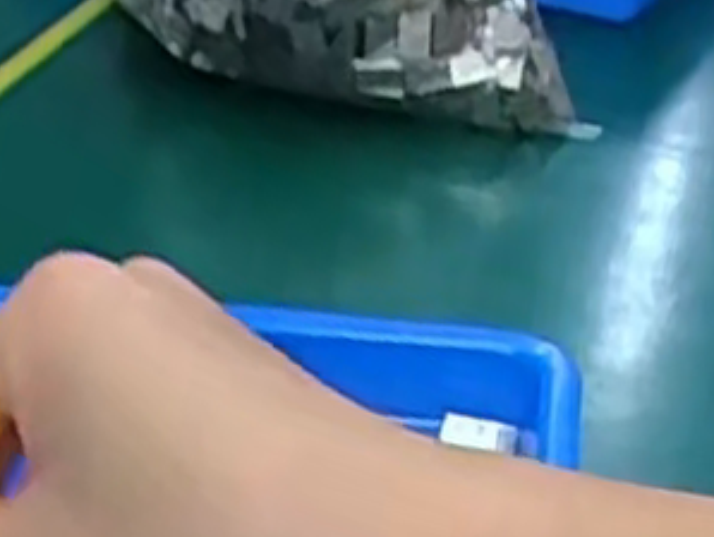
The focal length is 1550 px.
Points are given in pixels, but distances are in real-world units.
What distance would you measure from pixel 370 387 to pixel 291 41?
0.189m

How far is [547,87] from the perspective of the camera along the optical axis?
590 mm

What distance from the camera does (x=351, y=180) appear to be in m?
0.615

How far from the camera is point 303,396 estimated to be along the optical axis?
0.299m

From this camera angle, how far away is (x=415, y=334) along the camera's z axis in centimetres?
42.7

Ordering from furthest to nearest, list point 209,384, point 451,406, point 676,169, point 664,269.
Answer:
point 676,169 → point 664,269 → point 451,406 → point 209,384

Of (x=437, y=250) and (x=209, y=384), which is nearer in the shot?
(x=209, y=384)

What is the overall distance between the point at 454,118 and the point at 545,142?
0.037m

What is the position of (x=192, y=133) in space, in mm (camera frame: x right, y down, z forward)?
(-66, -55, 634)

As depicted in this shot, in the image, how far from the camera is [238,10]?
22.87 inches

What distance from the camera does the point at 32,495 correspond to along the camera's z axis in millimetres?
294

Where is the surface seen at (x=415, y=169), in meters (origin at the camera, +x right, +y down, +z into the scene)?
(0.023, -0.039, 0.606)

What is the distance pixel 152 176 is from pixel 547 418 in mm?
282

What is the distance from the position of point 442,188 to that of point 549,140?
4.7 centimetres

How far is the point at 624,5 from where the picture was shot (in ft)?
2.297

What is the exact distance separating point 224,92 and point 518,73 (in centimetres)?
11.7

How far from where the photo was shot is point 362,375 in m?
0.431

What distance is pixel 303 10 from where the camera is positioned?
565 millimetres

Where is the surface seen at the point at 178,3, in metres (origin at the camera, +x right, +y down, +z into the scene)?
(-0.069, -0.102, 0.602)

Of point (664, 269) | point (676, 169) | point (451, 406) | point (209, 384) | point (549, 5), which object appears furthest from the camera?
point (549, 5)

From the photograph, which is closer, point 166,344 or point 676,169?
point 166,344

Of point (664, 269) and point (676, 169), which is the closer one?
point (664, 269)
